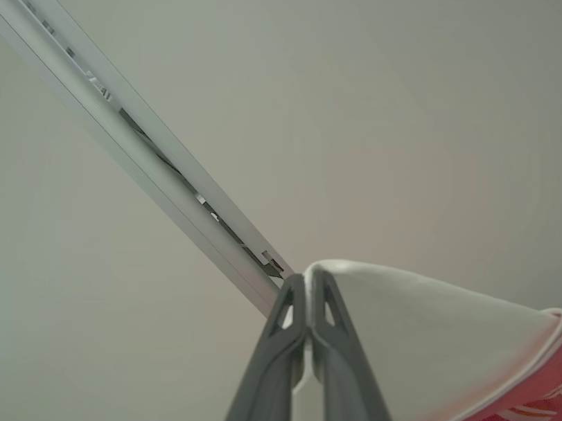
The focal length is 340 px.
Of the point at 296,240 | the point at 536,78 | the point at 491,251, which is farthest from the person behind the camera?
the point at 296,240

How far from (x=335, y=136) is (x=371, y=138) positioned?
0.034 meters

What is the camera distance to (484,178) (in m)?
0.303

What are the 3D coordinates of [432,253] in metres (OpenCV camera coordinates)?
(0.157, 0.044, 0.340)

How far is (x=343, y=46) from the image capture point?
31.0cm

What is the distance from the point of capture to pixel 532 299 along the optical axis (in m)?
0.322

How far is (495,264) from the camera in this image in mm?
323

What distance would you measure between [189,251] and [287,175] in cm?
15.9

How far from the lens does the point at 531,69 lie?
0.883 ft

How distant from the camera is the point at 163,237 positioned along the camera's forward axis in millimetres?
428

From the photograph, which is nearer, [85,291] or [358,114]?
[358,114]

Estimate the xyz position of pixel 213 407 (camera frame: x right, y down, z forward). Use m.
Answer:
(-0.107, 0.307, 0.506)

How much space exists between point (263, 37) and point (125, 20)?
0.467ft

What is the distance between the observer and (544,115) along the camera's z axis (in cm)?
27.5

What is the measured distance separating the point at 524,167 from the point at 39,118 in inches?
20.37

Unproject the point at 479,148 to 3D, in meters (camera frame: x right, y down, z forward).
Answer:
(0.176, -0.055, 0.298)

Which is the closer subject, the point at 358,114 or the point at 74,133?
the point at 358,114

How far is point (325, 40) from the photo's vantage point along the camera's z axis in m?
0.314

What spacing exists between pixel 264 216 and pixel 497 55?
26.0cm

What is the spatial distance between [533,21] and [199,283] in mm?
420

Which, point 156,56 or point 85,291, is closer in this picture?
point 156,56

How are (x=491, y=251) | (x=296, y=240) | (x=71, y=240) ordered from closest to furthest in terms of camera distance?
(x=491, y=251) → (x=296, y=240) → (x=71, y=240)

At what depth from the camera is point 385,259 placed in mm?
358
